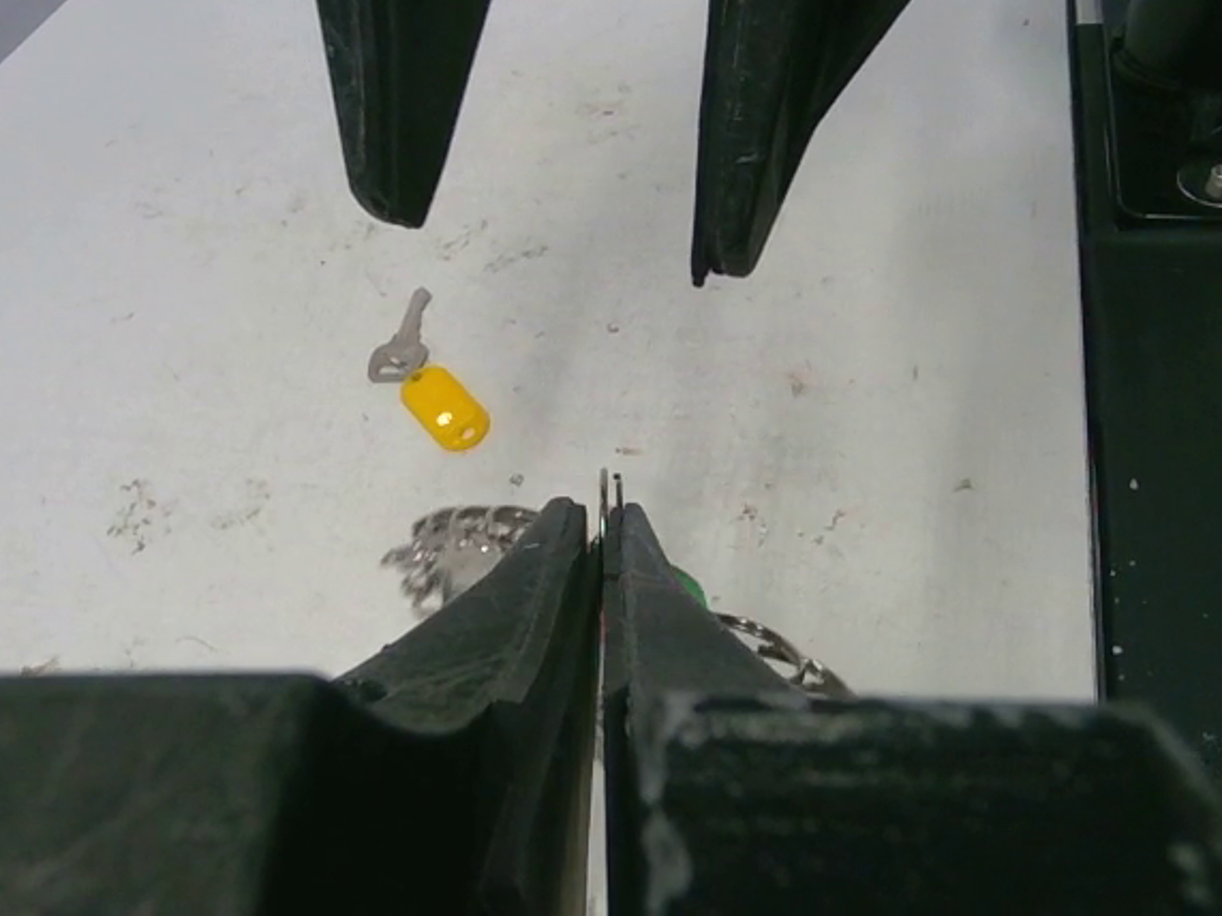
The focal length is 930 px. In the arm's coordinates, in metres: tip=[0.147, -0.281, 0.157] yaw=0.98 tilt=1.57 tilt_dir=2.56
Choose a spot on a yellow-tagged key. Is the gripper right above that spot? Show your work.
Yellow-tagged key: pixel (437, 397)
Spot straight below the gripper: (711, 798)
Error right in the image ≈ -0.104 m
Error up in the image ≈ 0.158 m
Image right, in the arm's axes = (cos(yaw), sin(yaw)) = (cos(0.98), sin(0.98)) = (0.557, 0.830)
Image up, in the arm's axes = (-sin(yaw), cos(yaw)) = (-0.830, 0.557)
Move = error right * image right + error up * image up = -0.104 * (0.557, 0.830) + 0.158 * (-0.830, 0.557) = (-0.189, 0.002) m
Goal = tip + move = (0.147, -0.281) + (-0.189, 0.002) = (-0.042, -0.279) m
Length of the move = sqrt((-0.189)^2 + 0.002^2) = 0.189 m
Lined up (within 0.02 m)? 0.189 >= 0.02, so no
